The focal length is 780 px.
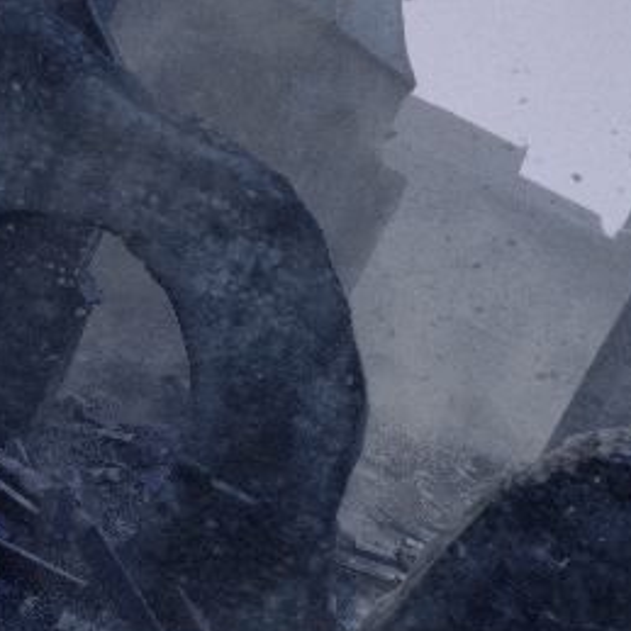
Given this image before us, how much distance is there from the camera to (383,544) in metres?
11.1

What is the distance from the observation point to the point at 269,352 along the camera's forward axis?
6.37 meters

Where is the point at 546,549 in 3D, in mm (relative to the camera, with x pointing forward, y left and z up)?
(5276, -1541, -1586)

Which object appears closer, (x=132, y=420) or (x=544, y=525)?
(x=544, y=525)

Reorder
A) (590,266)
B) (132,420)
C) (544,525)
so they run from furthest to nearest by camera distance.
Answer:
(590,266) → (132,420) → (544,525)

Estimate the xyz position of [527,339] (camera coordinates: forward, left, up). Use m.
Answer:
(31.99, -8.46, -1.06)

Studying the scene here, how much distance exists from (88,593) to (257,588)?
141 centimetres

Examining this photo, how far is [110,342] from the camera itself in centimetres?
1338

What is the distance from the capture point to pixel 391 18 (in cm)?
1798

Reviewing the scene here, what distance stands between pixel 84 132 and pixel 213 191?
1177mm

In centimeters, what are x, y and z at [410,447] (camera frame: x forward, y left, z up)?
(1744, -206, -298)

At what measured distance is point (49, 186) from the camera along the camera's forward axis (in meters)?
6.38

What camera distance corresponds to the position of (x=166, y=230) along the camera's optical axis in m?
6.36

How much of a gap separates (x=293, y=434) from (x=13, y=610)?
268cm

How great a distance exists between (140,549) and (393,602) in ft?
7.23

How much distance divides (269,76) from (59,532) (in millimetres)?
12170

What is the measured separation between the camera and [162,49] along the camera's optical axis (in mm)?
13562

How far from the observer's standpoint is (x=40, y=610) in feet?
18.5

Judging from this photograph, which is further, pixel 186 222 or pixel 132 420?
pixel 132 420

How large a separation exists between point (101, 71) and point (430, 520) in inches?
356

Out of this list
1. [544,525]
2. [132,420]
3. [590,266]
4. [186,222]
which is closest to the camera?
[544,525]

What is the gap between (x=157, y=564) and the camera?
6.57m

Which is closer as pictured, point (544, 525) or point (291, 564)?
point (544, 525)
